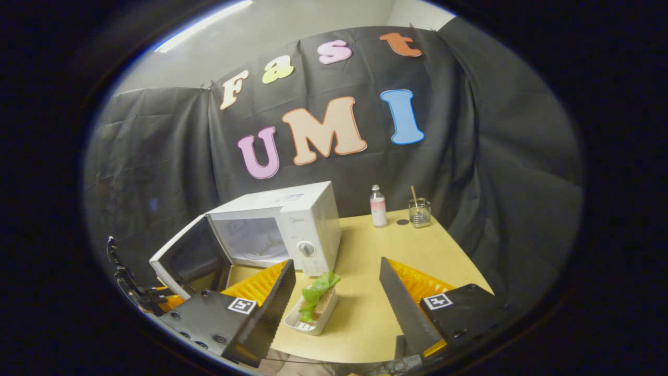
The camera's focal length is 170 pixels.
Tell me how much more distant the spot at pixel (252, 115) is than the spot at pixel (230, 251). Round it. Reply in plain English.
The distance from the camera to the spot at pixel (252, 115) minus the distance to the spot at pixel (230, 251) comes out to 31cm.
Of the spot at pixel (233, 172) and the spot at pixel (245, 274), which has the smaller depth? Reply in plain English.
For the spot at pixel (233, 172) versus the spot at pixel (245, 274), closer to the camera is the spot at pixel (245, 274).
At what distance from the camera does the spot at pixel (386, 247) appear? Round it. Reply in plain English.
Along the camera's viewing axis, the spot at pixel (386, 247) is 52cm out.
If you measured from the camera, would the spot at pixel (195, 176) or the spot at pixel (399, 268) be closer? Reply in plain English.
When the spot at pixel (195, 176) and the spot at pixel (399, 268) are compared by distance to the camera, the closer is the spot at pixel (399, 268).
